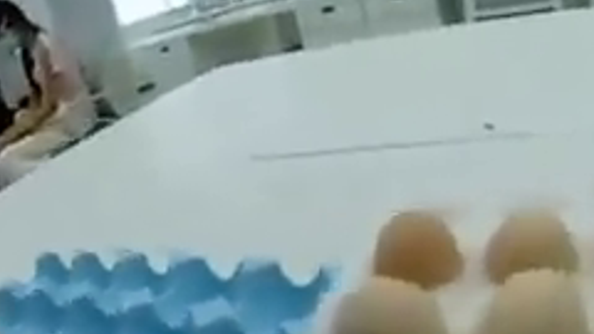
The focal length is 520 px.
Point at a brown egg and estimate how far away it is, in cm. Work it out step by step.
Pixel: (414, 251)
Edges: (380, 237), (461, 259)
Size in pixels = √((461 - 380)² + (259 - 237)²) = 84 px
Physical size ≈ 3.7 cm
Depth = focal length · physical size / size in pixels = 520 · 3.7 / 84 = 22.9 cm
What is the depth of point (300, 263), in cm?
31.3
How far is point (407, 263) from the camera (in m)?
0.216
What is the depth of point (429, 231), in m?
0.220
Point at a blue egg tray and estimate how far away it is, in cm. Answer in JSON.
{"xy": [184, 325], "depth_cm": 23.1}
